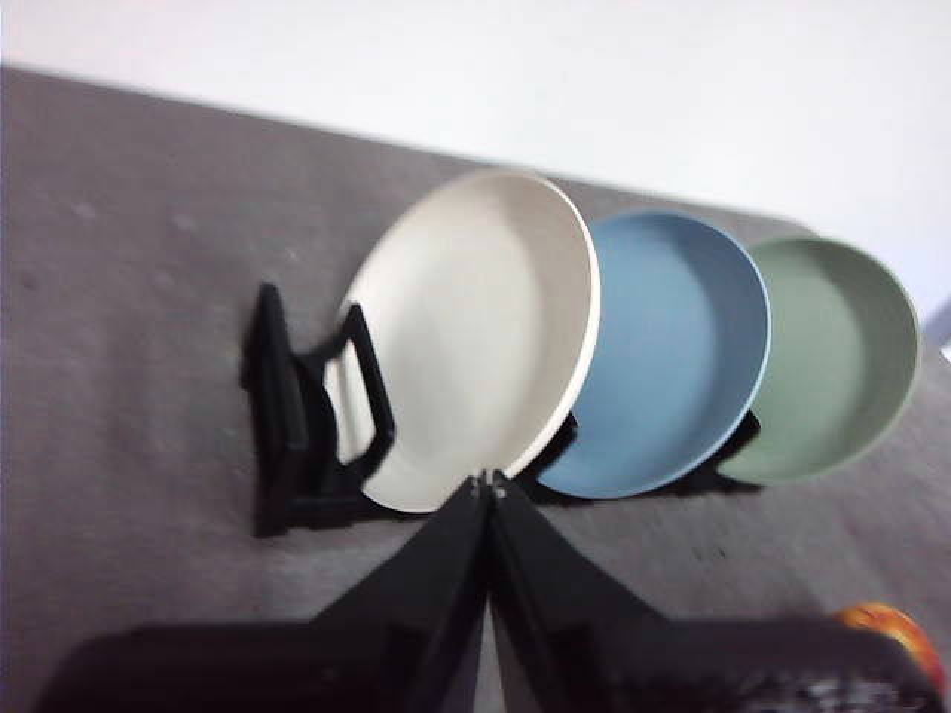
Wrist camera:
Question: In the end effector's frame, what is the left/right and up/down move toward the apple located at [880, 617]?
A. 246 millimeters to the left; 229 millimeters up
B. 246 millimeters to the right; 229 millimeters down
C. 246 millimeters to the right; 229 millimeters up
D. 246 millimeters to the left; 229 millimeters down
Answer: B. 246 millimeters to the right; 229 millimeters down

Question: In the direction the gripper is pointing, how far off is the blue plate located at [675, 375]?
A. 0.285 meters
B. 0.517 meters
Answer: A. 0.285 meters

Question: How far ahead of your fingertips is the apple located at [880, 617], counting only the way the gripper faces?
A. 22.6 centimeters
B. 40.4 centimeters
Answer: A. 22.6 centimeters

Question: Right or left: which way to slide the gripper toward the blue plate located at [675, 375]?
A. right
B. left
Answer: A. right

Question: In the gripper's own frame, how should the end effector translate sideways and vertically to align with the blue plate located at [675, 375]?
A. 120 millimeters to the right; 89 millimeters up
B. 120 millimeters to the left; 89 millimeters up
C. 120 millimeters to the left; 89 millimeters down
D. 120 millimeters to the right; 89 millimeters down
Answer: D. 120 millimeters to the right; 89 millimeters down

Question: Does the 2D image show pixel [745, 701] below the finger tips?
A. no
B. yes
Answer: B. yes

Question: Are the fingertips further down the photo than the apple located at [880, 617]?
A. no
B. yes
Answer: A. no

